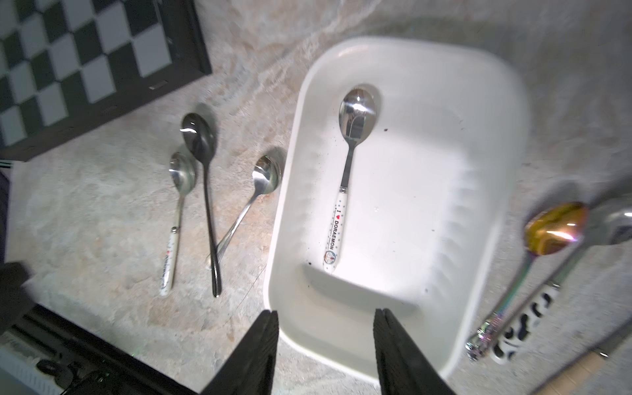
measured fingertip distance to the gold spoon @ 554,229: 21.9 centimetres
